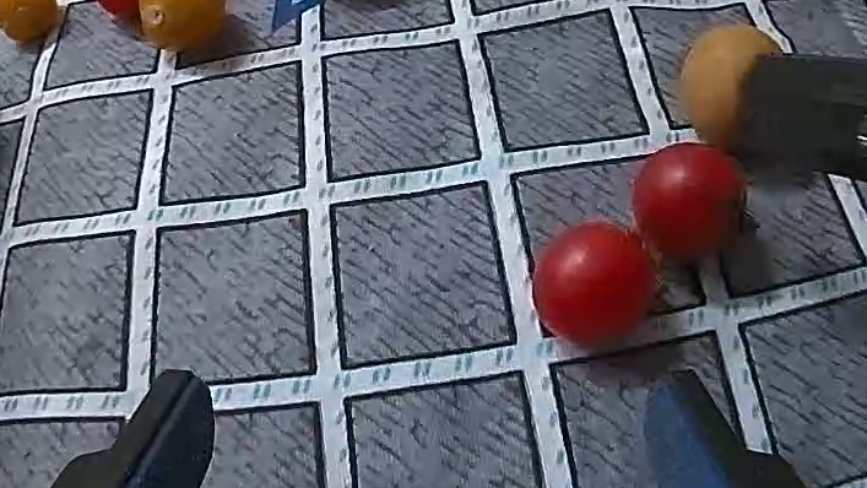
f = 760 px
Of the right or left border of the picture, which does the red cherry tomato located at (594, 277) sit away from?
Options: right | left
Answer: left
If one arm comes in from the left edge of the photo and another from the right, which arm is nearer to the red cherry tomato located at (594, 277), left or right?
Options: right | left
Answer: right
